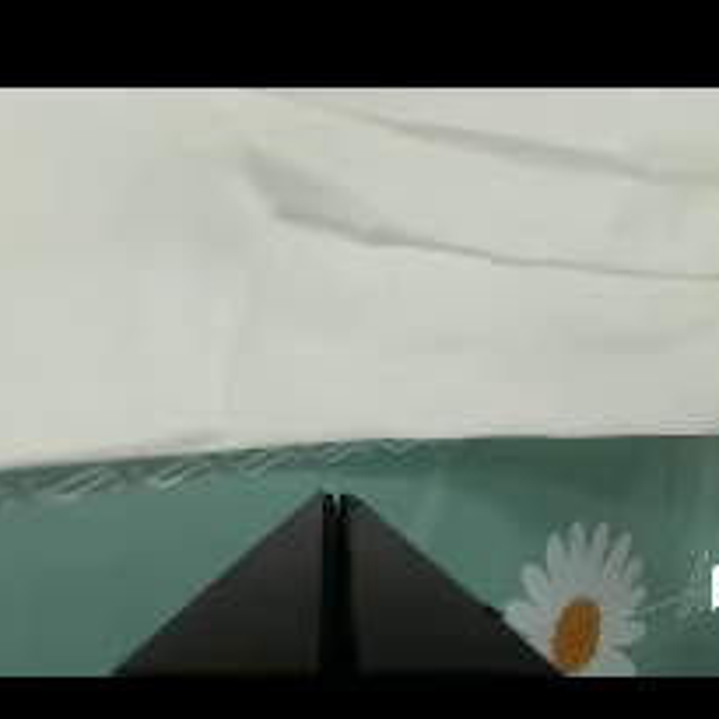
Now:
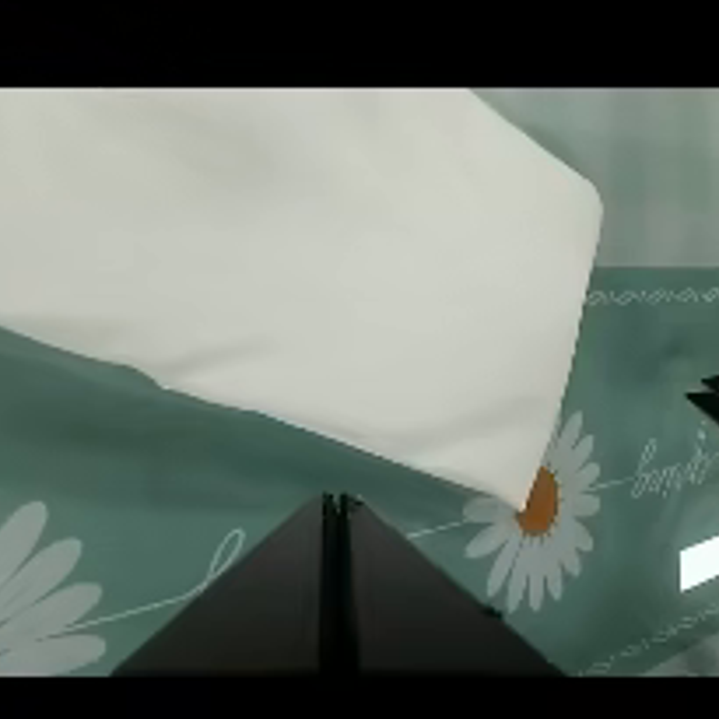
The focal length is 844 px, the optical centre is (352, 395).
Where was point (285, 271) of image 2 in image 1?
[319, 413]
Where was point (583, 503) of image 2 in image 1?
[629, 630]
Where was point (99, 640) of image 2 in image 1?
out of view
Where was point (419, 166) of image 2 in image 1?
[467, 286]
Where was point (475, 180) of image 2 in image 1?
[526, 295]
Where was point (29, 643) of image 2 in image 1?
out of view
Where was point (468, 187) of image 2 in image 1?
[519, 304]
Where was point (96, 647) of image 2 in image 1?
out of view
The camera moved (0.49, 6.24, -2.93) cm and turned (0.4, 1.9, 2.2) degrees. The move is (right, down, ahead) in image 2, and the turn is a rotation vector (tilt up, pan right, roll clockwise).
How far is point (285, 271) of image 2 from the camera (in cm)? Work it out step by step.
Match in image 1: (319, 413)
Lens distortion: small
Without the rotation = (319, 413) rotated by (-0.4, -1.9, -2.2) degrees = (292, 421)
Parallax in y = 421 - 271 = 150 px
Pixels from centre = 421 - 395 = 26 px
Depth = (focal length * move down - pixels from centre * move ahead) / parallax = (844 * 6.24 - 26 * (-2.93)) / 150 = (5266.56 - (-76.18)) / 150 = 5342.74 / 150 = 35.6 cm
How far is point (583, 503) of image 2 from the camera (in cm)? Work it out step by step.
Match in image 1: (629, 630)
Lens distortion: small
Without the rotation = (629, 630) rotated by (-0.4, -1.9, -2.2) degrees = (608, 624)
Parallax in y = 624 - 503 = 121 px
Pixels from centre = 624 - 395 = 229 px
Depth = (focal length * move down - pixels from centre * move ahead) / parallax = (844 * 6.24 - 229 * (-2.93)) / 121 = (5266.56 - (-670.97)) / 121 = 5937.53 / 121 = 49.1 cm
